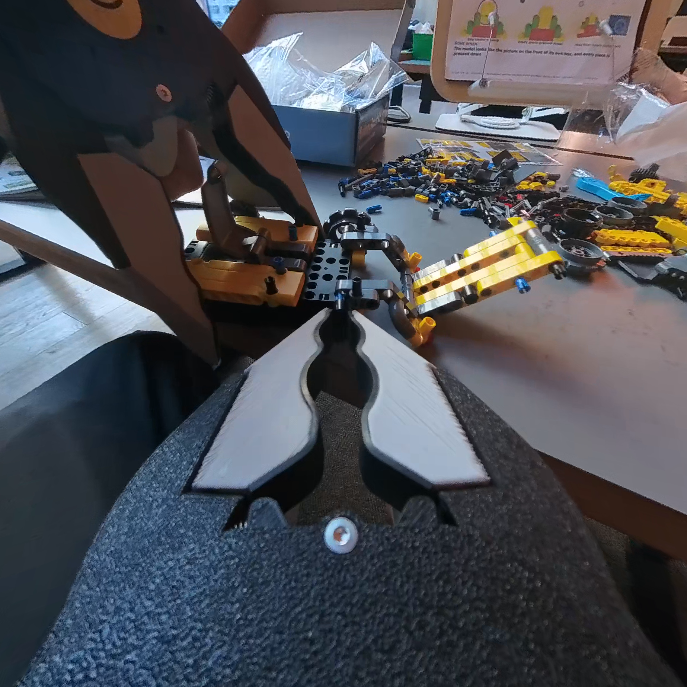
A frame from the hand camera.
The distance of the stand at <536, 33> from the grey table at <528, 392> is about 0.603 metres.
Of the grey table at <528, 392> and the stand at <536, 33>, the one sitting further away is the stand.
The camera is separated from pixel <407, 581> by 0.046 metres.
